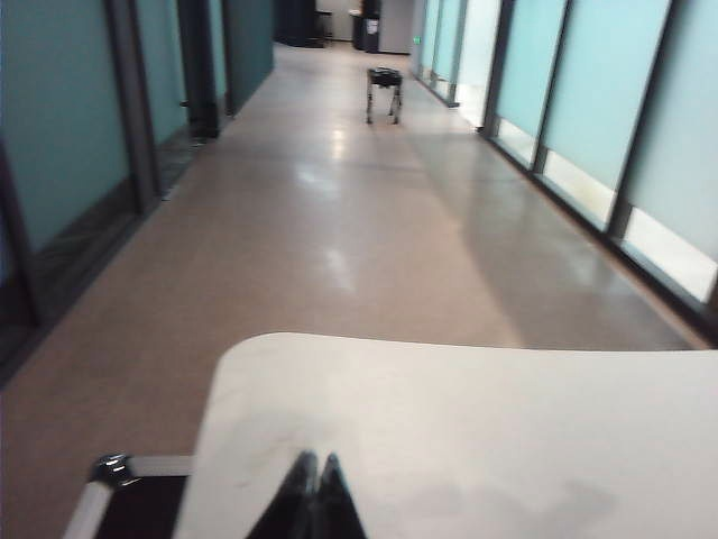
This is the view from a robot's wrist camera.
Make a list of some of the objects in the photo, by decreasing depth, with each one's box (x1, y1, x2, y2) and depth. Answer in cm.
black stool: [315, 10, 333, 46]; 776.0 cm
black trash bin: [350, 10, 365, 51]; 765.5 cm
black trash bin: [363, 18, 379, 53]; 757.0 cm

